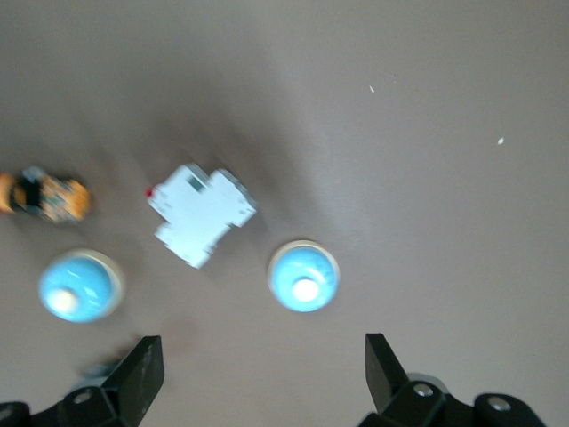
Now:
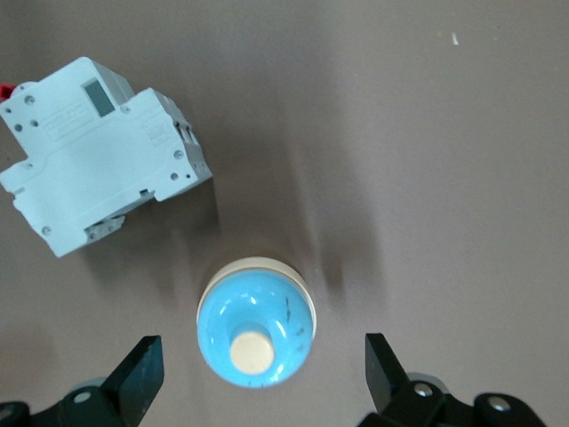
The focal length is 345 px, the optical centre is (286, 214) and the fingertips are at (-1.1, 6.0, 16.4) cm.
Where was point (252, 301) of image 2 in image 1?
[298, 264]
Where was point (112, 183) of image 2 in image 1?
[211, 224]
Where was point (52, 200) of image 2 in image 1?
[185, 240]
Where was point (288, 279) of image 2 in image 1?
[314, 249]
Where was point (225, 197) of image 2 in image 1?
[267, 213]
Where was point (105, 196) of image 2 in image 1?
[210, 231]
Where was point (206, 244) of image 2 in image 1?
[264, 241]
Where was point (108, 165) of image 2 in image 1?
[208, 216]
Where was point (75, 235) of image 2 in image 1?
[201, 254]
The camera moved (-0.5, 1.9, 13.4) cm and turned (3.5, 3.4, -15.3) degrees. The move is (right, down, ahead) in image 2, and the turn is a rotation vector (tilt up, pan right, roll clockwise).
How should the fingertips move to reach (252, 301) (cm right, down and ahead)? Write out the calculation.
Same point in image 1: (298, 264)
Lens distortion: small
With the camera's turn undone = (298, 264) rotated by (-3.5, -3.4, 15.3) degrees = (261, 284)
Parallax in y = 284 - 301 = -17 px
Pixels from centre = 284 - 214 = 70 px
Depth = (focal length * move down - pixels from centre * move ahead) / parallax = (345 * 1.9 - 70 * 13.4) / (-17) = (655.5 - 938) / (-17) = -282.5 / (-17) = 16.6 cm
Right of the camera = (x - centre x) * depth / focal length = (252 - 286) * 16.6 / 345 = -1.6 cm
Down from the camera = (y - centre y) * depth / focal length = (301 - 214) * 16.6 / 345 = 4.2 cm
Offset = (right, down, depth) - fingertips = (-1.6, 4.2, 16.6) - (-1.1, 6.0, 16.4) = (-0.5, -1.8, 0.2) cm
Is that point where the fingertips would close? maybe
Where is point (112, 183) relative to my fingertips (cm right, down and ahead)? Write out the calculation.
Same point in image 1: (211, 224)
Lens distortion: small
With the camera's turn undone = (211, 224) rotated by (-3.5, -3.4, 15.3) degrees = (187, 222)
Parallax in x = 187 - 112 = 75 px
Pixels from centre = 187 - 286 = -99 px
Depth = (focal length * move right - pixels from centre * move ahead) / parallax = (345 * (-0.5) - (-99) * 13.4) / 75 = (-172.5 - (-1326.6)) / 75 = 1154.1 / 75 = 15.4 cm
Right of the camera = (x - centre x) * depth / focal length = (112 - 286) * 15.4 / 345 = -7.8 cm
Down from the camera = (y - centre y) * depth / focal length = (183 - 214) * 15.4 / 345 = -1.4 cm
Offset = (right, down, depth) - fingertips = (-7.8, -1.4, 15.4) - (-1.1, 6.0, 16.4) = (-6.7, -7.4, -1.0) cm
Is that point where the fingertips would close? no
